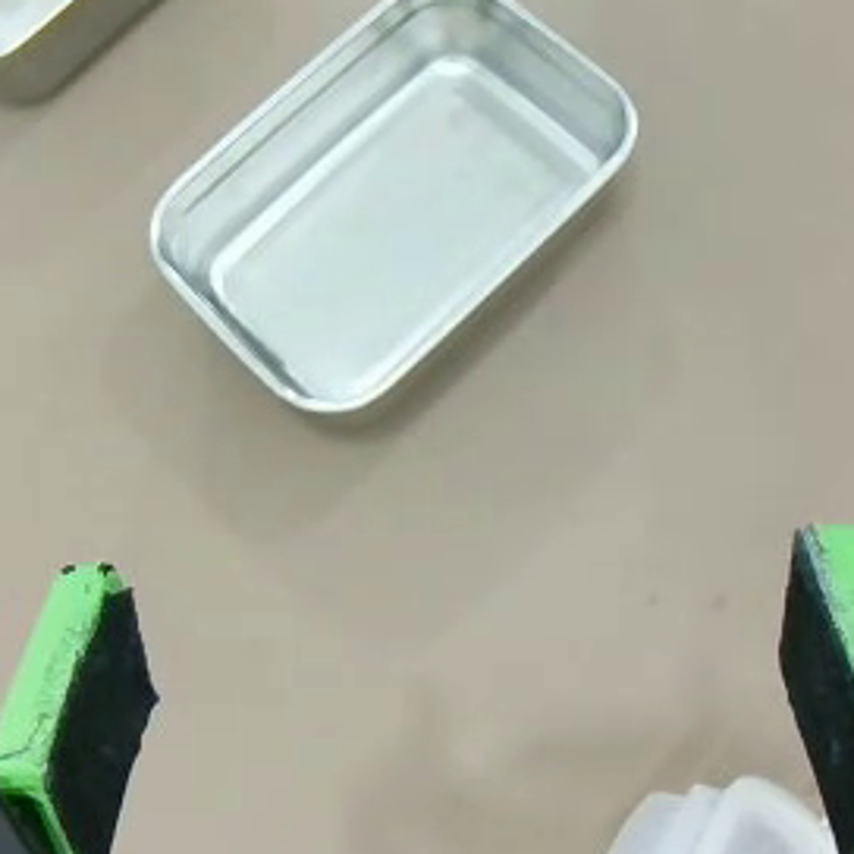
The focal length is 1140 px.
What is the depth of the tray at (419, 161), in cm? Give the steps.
Actual size ≈ 19.1 cm
Edge pixels: (227, 340), (551, 34)
Apparent size = sqrt((551 - 227)^2 + (340 - 34)^2) = 446 px
Distance from the camera = focal length * actual size / apparent size = 1140 * 19.1 / 446 = 48.8 cm
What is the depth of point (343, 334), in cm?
48.7
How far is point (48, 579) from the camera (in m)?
0.46
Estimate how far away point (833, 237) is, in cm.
48.2
